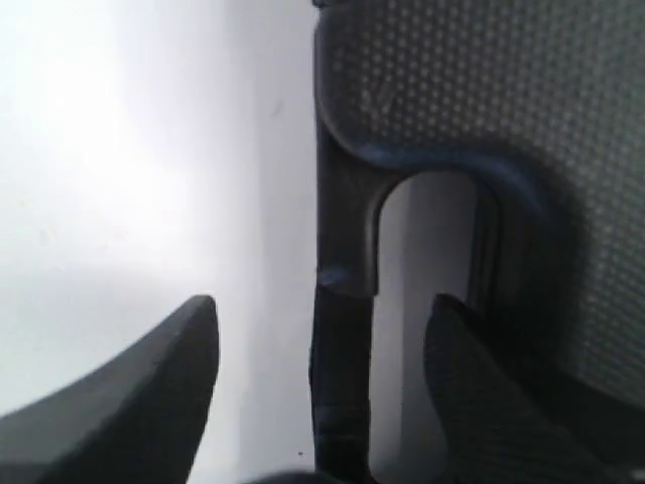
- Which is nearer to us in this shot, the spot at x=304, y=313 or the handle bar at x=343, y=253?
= handle bar at x=343, y=253
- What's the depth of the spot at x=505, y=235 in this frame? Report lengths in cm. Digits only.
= 9.8
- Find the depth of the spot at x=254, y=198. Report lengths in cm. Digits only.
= 15.3
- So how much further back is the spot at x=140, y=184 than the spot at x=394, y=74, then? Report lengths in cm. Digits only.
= 7.3
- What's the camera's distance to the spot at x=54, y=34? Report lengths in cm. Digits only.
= 14.7
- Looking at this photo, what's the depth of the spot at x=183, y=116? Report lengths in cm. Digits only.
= 14.9
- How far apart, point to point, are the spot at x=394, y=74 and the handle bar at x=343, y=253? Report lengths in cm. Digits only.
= 4.2
